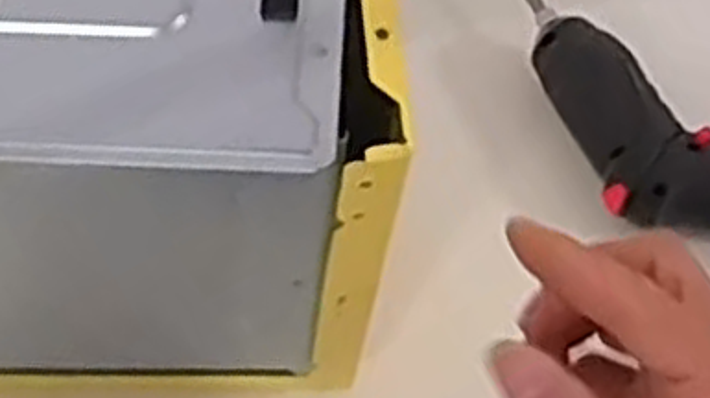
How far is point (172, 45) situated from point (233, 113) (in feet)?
0.087

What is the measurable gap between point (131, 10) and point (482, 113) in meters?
0.293

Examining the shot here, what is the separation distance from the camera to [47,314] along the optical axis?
45.8 centimetres

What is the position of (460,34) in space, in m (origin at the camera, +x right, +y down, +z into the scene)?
(0.054, -0.084, 0.636)

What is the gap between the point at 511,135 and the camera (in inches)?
23.17

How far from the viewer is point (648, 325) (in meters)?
0.336

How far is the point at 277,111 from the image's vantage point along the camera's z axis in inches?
12.42

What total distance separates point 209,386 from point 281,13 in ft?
0.643

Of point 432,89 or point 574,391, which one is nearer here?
point 574,391

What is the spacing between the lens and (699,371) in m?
0.325

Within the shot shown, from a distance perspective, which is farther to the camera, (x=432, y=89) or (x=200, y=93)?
(x=432, y=89)

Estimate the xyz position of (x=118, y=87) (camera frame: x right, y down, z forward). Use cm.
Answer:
(-6.1, -2.9, 32.2)

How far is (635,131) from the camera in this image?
54.7 centimetres

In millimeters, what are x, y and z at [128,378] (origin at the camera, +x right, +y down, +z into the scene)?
(-85, 67, 471)

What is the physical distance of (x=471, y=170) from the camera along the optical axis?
580 mm

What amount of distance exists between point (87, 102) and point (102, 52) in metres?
0.015

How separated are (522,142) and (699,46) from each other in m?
0.142

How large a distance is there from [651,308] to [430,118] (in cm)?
27.2

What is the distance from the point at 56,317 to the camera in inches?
18.13

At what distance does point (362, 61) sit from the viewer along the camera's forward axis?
12.68 inches

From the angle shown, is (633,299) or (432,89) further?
(432,89)
